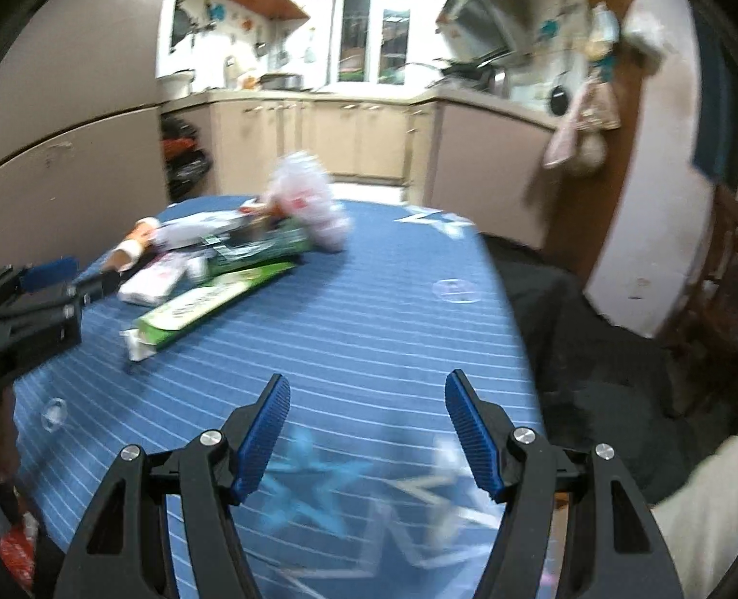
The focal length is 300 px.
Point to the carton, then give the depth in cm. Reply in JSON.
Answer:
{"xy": [206, 301], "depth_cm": 22.5}

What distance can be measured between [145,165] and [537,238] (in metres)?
1.310

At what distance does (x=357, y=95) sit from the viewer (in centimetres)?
192.7

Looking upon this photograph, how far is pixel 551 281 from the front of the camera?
0.666 metres

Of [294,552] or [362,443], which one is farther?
[362,443]

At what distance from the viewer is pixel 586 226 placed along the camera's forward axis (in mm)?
751

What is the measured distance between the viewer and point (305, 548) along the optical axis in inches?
4.31

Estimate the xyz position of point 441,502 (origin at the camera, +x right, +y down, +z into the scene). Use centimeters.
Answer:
(4.1, 11.5, 13.5)

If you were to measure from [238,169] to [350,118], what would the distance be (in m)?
1.349

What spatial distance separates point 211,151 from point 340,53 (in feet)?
6.922

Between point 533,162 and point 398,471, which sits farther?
point 533,162

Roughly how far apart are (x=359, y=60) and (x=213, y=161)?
2.130 m

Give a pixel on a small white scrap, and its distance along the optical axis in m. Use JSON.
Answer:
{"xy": [136, 345], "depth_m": 0.188}

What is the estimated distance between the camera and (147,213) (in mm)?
566

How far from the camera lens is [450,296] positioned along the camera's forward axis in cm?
29.4

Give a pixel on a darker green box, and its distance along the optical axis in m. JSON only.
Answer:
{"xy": [264, 246], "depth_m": 0.285}

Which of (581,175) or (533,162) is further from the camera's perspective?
(533,162)

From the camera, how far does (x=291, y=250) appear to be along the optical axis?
293 mm

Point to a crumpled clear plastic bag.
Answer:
(308, 200)

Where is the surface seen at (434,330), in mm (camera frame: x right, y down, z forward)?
(57, 27, 251)

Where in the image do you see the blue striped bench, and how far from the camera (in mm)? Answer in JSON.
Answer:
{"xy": [366, 326], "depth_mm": 250}

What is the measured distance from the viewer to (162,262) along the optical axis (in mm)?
284
